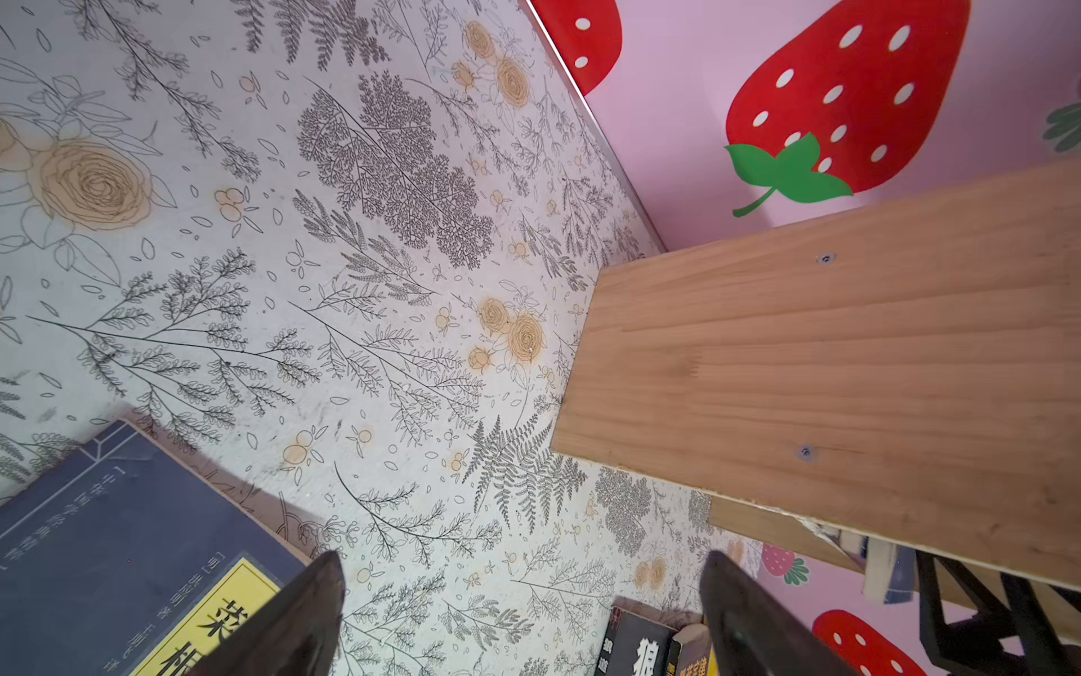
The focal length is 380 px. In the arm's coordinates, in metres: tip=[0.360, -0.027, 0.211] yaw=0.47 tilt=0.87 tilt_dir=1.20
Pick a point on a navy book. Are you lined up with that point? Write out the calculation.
Navy book: at (141, 566)
Going straight down, the gripper lands at: (324, 452)
Error right in the picture ≈ -0.083 m
Error up in the picture ≈ -0.041 m
Picture right, in the arm's axes = (cos(yaw), sin(yaw)) = (cos(0.47), sin(0.47)) = (0.892, 0.453)
Picture up, in the arm's axes = (-sin(yaw), cos(yaw)) = (-0.453, 0.892)
Move = error right × picture right + error up × picture up = -0.083 × (0.892, 0.453) + (-0.041) × (-0.453, 0.892) = (-0.055, -0.074) m
Goal = tip + move = (0.360, -0.027) + (-0.055, -0.074) = (0.305, -0.101) m
Length of the move = √((-0.055)² + (-0.074)²) = 0.092 m
Lined up (within 0.02 m)? 0.092 ≥ 0.02, so no
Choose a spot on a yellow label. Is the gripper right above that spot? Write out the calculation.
Yellow label: at (245, 590)
Going straight down, the gripper lands at: (324, 452)
Error right in the picture ≈ -0.040 m
Error up in the picture ≈ -0.064 m
Picture right, in the arm's axes = (cos(yaw), sin(yaw)) = (cos(0.47), sin(0.47)) = (0.892, 0.453)
Picture up, in the arm's axes = (-sin(yaw), cos(yaw)) = (-0.453, 0.892)
Move = error right × picture right + error up × picture up = -0.040 × (0.892, 0.453) + (-0.064) × (-0.453, 0.892) = (-0.007, -0.075) m
Goal = tip + move = (0.360, -0.027) + (-0.007, -0.075) = (0.353, -0.102) m
Length of the move = √((-0.007)² + (-0.075)²) = 0.075 m
Lined up (within 0.02 m)? 0.075 ≥ 0.02, so no
